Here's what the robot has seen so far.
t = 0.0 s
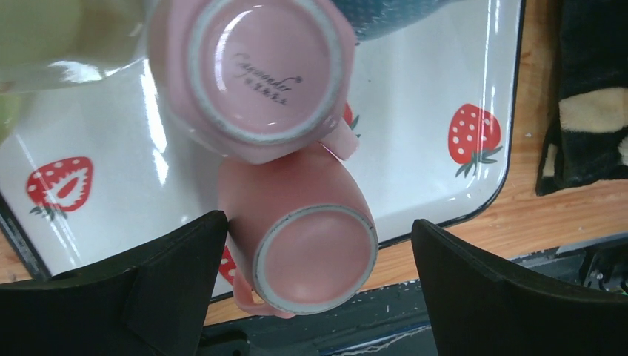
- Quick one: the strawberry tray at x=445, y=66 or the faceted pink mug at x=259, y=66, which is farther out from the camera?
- The strawberry tray, it's more distant.
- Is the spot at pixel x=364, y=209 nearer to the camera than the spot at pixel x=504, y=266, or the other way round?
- The spot at pixel x=504, y=266, I think.
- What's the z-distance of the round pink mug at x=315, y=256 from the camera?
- I'd estimate 13.3cm.
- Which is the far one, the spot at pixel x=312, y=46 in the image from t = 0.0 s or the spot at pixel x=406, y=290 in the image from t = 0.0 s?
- The spot at pixel x=406, y=290 in the image from t = 0.0 s is further away.
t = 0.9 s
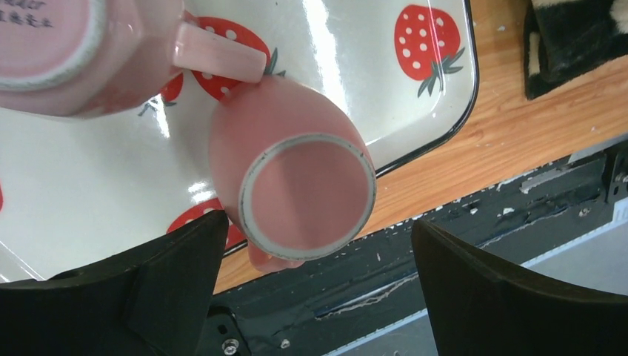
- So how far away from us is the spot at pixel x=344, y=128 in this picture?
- Close to 13.1cm.
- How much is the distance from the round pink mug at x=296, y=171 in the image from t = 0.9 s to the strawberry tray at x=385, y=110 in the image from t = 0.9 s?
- About 13.6cm apart.
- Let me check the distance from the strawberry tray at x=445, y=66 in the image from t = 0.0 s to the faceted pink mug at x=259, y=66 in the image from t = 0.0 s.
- Somewhere around 18.7cm.
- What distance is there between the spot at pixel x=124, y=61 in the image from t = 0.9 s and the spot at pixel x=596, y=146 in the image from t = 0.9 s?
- Roughly 41.6cm in a straight line.
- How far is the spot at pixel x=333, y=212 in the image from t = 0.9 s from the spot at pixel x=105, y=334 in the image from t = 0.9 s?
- About 8.6cm, straight-line.
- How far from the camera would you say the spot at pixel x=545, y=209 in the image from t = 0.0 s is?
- Estimated at 33.7cm.
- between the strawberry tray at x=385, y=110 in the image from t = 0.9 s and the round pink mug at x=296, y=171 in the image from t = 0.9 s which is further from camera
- The strawberry tray is farther.
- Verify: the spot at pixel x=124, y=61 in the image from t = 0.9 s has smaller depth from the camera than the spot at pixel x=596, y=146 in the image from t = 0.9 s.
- yep
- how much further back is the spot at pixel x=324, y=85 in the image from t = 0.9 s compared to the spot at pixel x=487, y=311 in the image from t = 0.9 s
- 13.6cm more distance.
